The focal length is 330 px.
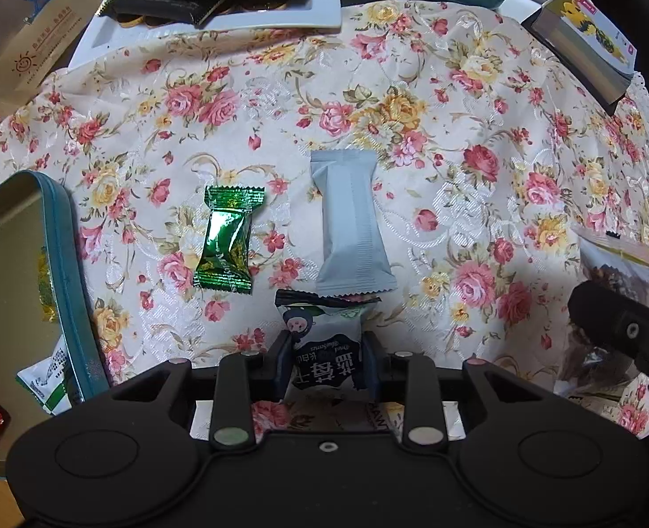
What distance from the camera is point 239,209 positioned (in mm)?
169

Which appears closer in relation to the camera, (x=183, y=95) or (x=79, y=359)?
(x=79, y=359)

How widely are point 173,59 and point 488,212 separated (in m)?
0.242

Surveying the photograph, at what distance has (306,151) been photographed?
19.0cm

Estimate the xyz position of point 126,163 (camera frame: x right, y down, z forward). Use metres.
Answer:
(-0.133, -0.067, 0.185)

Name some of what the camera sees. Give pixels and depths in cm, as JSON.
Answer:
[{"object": "grey packet", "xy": [351, 229], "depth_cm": 16.3}, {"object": "green foil candy", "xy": [227, 238], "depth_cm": 16.6}, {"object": "open teal tin", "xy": [67, 256], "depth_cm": 16.2}]

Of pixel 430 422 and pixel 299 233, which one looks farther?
pixel 299 233

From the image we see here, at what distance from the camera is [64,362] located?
0.467 feet

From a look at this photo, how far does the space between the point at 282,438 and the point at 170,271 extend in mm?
147

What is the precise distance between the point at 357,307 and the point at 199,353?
3.64 inches

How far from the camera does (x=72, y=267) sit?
16.4 centimetres

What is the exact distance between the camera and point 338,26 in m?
0.188

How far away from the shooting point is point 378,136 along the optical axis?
193 mm

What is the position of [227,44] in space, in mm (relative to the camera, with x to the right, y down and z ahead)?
(-69, -154, 188)

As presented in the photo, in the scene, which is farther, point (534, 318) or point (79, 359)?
point (534, 318)

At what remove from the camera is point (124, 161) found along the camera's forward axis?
185 millimetres

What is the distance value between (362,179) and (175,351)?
14.2cm

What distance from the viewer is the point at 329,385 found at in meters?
0.140
